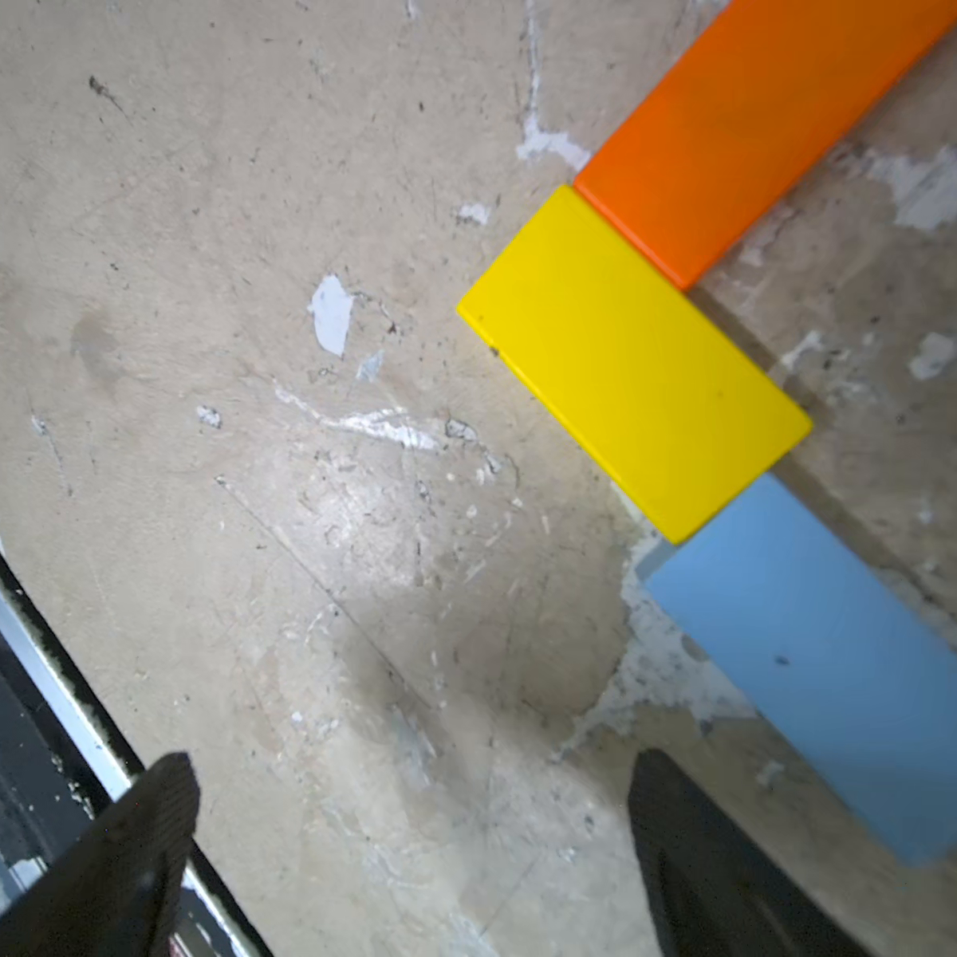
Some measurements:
Q1. Are you pointing at the blue block located at (x=847, y=671) closely enough that the miss is under 3 cm?
A1. No.

Q2. Could you estimate how far the blue block located at (x=847, y=671) is from the camera? Tell me briefly.
A2. Close to 9.2 cm.

